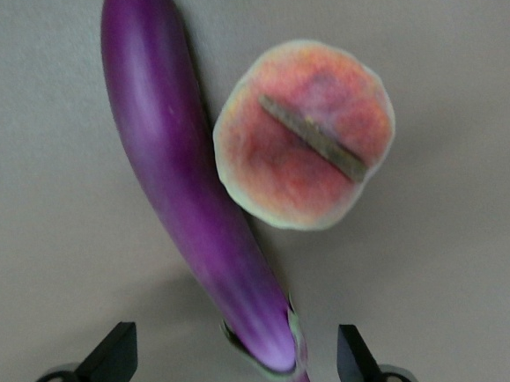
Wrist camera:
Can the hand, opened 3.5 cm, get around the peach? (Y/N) N
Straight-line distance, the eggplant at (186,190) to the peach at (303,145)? ~6.1 cm
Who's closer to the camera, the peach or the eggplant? the peach
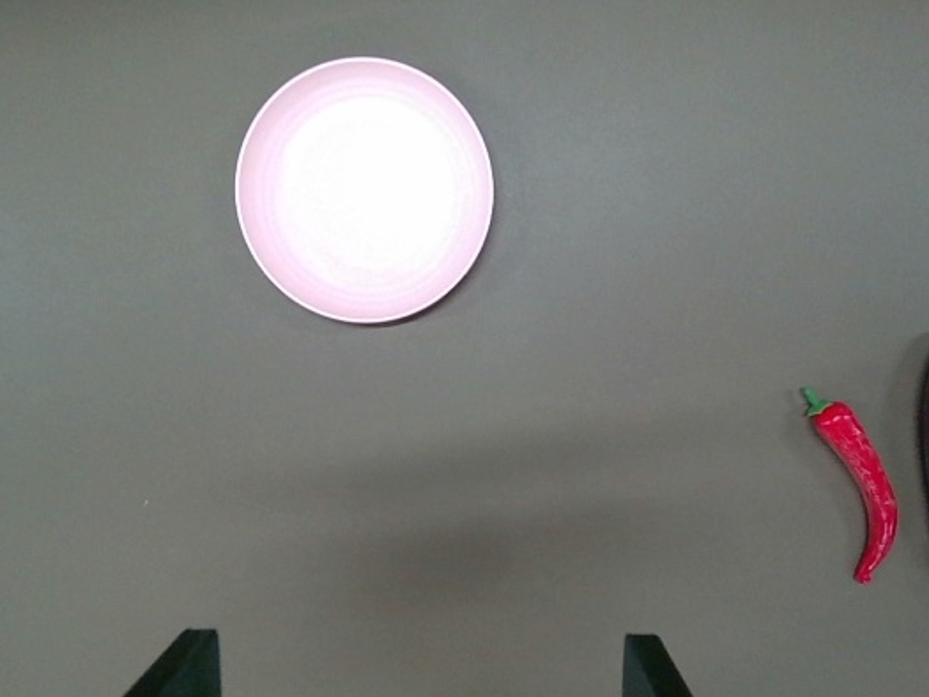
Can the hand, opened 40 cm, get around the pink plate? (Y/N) Y
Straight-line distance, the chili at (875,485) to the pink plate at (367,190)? ~46.6 cm
